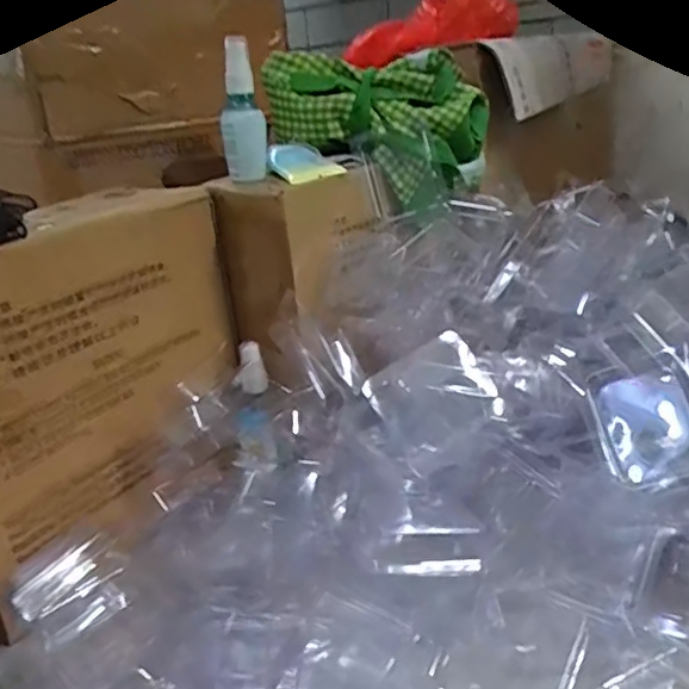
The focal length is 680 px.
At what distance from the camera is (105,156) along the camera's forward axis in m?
0.724

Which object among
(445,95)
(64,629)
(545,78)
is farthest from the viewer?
(545,78)

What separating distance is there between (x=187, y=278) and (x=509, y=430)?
0.304 meters

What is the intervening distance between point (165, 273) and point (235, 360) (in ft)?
0.370

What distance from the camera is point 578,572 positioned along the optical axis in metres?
0.473

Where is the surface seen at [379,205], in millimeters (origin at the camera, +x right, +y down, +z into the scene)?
(34, -135, 655)

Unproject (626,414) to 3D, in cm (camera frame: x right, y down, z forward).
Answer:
(19.2, 4.7, 46.0)

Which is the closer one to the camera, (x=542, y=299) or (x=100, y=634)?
(x=100, y=634)

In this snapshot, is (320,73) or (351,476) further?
(320,73)

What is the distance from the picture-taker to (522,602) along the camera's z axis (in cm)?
46.8

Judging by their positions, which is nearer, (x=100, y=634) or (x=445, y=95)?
(x=100, y=634)

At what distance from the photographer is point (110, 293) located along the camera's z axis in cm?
52.2

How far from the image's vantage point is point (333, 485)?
52.8 centimetres

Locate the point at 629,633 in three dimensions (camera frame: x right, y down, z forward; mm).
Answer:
(177, 179, 419)

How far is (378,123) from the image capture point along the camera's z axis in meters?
0.655

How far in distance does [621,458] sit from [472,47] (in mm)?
468

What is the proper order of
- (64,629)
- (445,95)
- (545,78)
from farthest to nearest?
(545,78)
(445,95)
(64,629)

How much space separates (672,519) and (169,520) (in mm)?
371

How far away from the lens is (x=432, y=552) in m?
0.479

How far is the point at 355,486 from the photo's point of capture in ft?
1.694

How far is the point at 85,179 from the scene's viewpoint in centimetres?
71.1

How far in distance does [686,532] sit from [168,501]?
38.5 cm

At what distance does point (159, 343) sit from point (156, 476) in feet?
0.373
